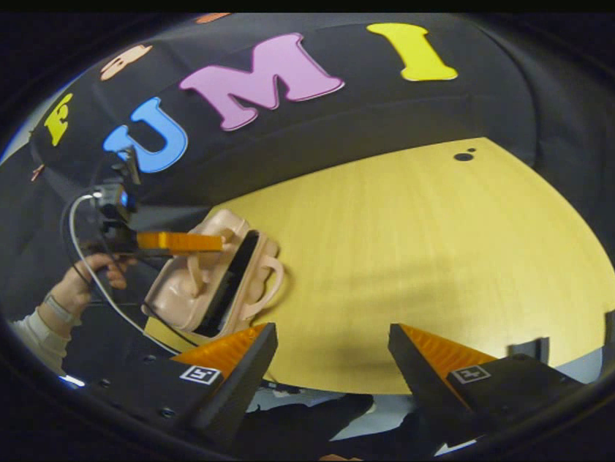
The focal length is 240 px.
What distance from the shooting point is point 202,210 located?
923mm

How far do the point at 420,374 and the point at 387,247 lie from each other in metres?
0.347

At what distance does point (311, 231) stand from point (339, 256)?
13.0 cm

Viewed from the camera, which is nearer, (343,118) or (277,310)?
(277,310)

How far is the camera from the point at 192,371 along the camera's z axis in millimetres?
71

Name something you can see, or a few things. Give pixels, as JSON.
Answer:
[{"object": "suitcase", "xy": [201, 281]}]

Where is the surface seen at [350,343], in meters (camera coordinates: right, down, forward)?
(0.062, 0.190, 0.303)

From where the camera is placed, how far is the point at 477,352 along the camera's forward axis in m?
0.081

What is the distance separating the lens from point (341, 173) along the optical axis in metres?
0.707

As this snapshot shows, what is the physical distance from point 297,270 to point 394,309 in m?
0.229

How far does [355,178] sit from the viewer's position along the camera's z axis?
0.646m

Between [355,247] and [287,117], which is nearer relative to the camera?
[355,247]

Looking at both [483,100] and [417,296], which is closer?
[417,296]

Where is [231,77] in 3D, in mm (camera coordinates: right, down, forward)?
(-233, -509, 513)

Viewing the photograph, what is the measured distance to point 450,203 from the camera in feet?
1.348

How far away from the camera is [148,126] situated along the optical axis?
0.600m

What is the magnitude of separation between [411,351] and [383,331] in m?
0.217

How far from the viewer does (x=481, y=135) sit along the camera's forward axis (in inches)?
21.81
